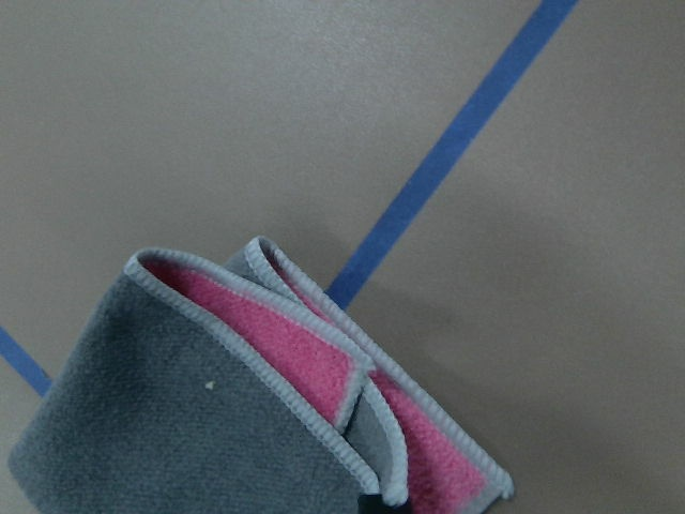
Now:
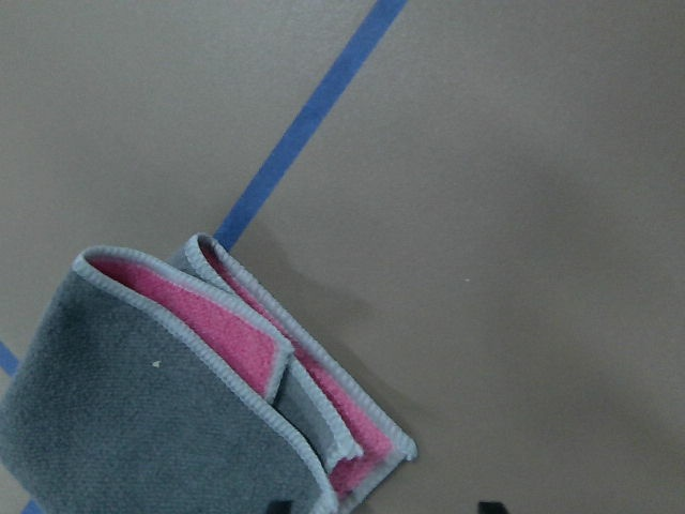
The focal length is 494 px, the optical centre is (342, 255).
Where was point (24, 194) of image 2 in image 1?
[105, 232]
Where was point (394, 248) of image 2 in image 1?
[563, 288]
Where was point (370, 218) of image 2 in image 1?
[532, 254]
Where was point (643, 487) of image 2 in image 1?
out of view
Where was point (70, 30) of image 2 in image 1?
[163, 51]
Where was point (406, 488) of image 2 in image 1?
out of view
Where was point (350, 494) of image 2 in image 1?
out of view
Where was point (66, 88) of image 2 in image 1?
[158, 113]
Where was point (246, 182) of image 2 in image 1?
[376, 214]
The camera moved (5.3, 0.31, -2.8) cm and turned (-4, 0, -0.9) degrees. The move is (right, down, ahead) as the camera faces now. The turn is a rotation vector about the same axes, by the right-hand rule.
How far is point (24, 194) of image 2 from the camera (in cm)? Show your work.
Same point in image 1: (105, 232)
Lens distortion: small
With the camera's turn undone = (105, 232) rotated by (4, 0, 0.9) degrees = (104, 194)
Parallax in x = 104 − 24 = 80 px
Pixels from centre = 104 − 342 = -238 px
Depth = (focal length × move right − pixels from centre × move ahead) ÷ parallax = (494 × 5.3 − (-238) × (-2.8)) ÷ 80 = (2618.2 − 666.4) ÷ 80 = 1951.8 ÷ 80 = 24.4 cm
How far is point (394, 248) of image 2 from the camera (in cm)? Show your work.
Same point in image 1: (563, 288)
Lens distortion: small
With the camera's turn undone = (563, 288) rotated by (4, 0, 0.9) degrees = (562, 257)
Parallax in x = 562 − 394 = 168 px
Pixels from centre = 562 − 342 = 220 px
Depth = (focal length × move right − pixels from centre × move ahead) ÷ parallax = (494 × 5.3 − 220 × (-2.8)) ÷ 168 = (2618.2 − (-616)) ÷ 168 = 3234.2 ÷ 168 = 19.3 cm
